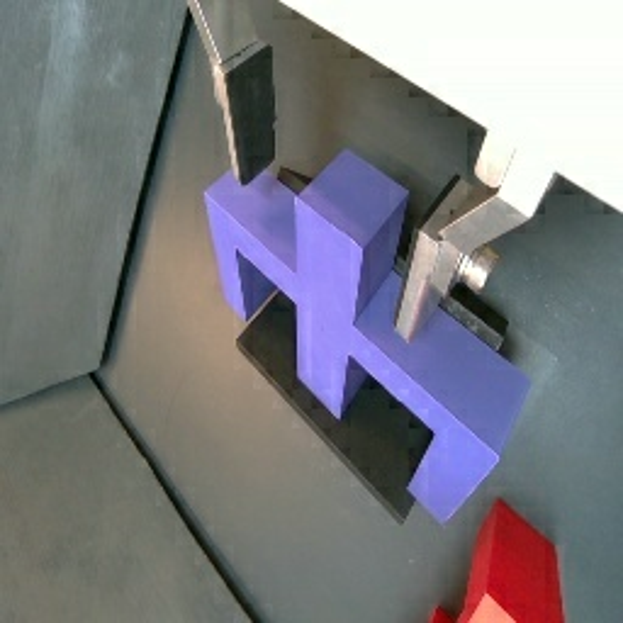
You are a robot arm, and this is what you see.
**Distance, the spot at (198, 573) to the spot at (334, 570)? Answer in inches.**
4.5 inches.

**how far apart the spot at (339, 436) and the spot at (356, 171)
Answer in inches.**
4.2 inches.

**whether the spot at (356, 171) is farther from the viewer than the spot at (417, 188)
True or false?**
False.

